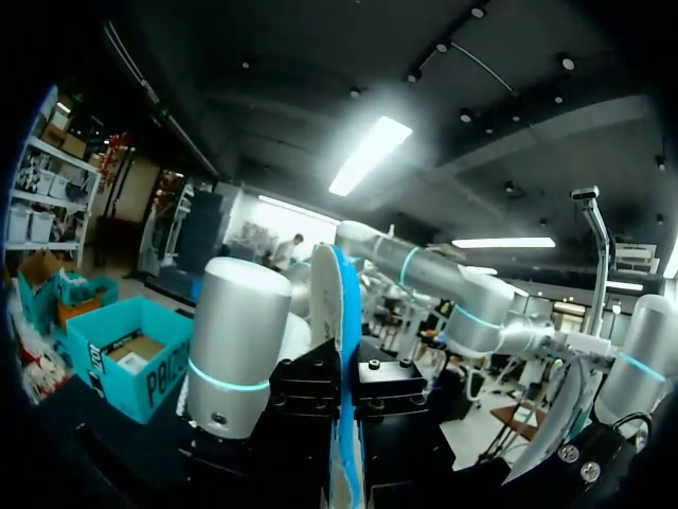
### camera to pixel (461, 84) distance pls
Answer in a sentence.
The range from the camera to pixel (461, 84) is 1.27 metres.

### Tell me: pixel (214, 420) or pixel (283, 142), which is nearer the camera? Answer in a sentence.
Of pixel (214, 420) and pixel (283, 142), the lower depth value goes to pixel (214, 420).

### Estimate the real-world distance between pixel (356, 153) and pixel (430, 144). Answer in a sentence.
The distance separating pixel (356, 153) and pixel (430, 144) is roughly 0.93 metres.

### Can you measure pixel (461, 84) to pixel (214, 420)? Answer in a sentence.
The distance separating pixel (461, 84) and pixel (214, 420) is roughly 2.29 metres.

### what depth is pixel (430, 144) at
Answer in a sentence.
The camera is separated from pixel (430, 144) by 2.23 metres.

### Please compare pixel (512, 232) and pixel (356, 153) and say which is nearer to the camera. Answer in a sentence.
Of pixel (512, 232) and pixel (356, 153), the shallower in depth is pixel (356, 153).

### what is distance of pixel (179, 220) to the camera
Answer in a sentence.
Pixel (179, 220) sits 3.31 metres from the camera.

